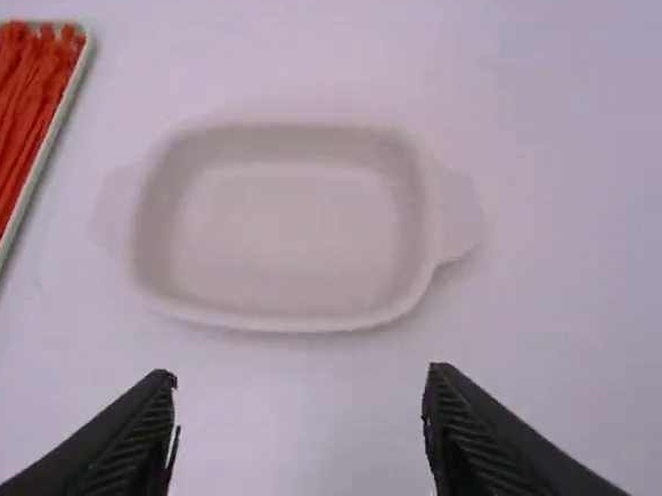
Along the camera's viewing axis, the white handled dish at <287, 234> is 31.0 centimetres out.
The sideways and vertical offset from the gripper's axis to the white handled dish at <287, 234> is 0.9 centimetres to the left and 6.7 centimetres down.
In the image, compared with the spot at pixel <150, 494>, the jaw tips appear higher.
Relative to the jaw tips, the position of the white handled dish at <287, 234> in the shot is higher.
